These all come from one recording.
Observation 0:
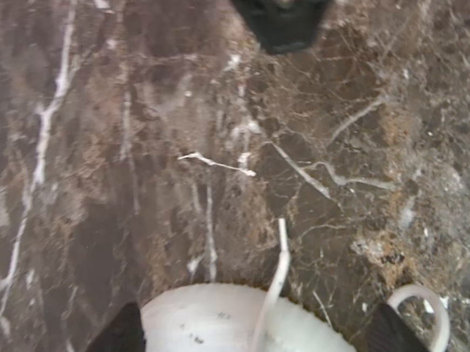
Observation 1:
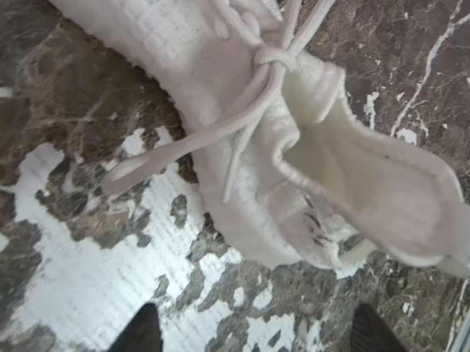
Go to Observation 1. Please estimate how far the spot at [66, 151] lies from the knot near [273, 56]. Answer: That's roughly 3.7 inches.
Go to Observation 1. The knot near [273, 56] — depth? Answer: It's roughly 4.7 inches from the lens.
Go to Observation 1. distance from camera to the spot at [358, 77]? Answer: 9.6 inches or so.
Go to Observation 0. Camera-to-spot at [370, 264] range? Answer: That's 7.8 inches.
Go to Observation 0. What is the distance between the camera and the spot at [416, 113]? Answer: Roughly 7.4 inches from the viewpoint.
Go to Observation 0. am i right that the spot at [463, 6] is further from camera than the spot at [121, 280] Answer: No.
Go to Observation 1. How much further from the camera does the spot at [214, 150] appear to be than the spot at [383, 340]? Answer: by 2.6 inches
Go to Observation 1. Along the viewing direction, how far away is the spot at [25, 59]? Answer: It's 5.5 inches away.
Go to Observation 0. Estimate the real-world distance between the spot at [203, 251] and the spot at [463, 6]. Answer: About 7.8 inches apart.
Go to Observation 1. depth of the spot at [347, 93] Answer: 9.4 inches, roughly.
